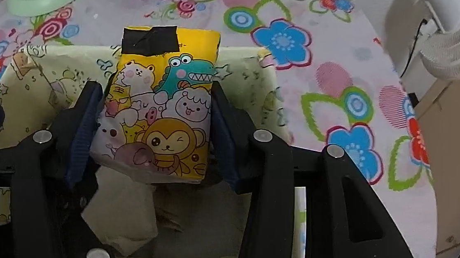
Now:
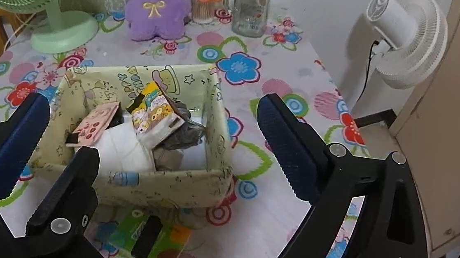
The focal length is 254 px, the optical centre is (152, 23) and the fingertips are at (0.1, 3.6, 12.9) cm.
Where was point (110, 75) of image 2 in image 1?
[87, 60]
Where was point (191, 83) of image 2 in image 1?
[226, 78]
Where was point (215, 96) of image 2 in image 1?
[275, 106]
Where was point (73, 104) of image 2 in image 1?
[30, 103]
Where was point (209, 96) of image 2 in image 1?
[259, 102]
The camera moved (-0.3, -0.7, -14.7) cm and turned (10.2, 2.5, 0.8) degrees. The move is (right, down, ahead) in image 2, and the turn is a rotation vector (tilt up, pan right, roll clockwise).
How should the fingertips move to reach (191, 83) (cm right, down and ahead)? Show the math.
In image 1: (226, 78)
Lens distortion: small
With the camera's turn undone = (226, 78) rotated by (-10.2, -2.5, -0.8) degrees = (219, 126)
Shift in y = 126 - 83 = 43 px
Pixels from centre = 126 - 23 = 103 px
Depth = (focal length * move down - pixels from centre * move ahead) / shift = (254 * (-0.7) - 103 * (-14.7)) / 43 = (-177.8 - (-1514.1)) / 43 = 1336.3 / 43 = 31.1 cm
Right of the camera ~ 4.8 cm
Down from the camera ~ 7.5 cm
From the fingertips = (right, down, depth) - fingertips = (4.8, 7.5, 31.1) - (0.1, 3.6, 12.9) = (4.7, 3.9, 18.2) cm
Between the fingers? no
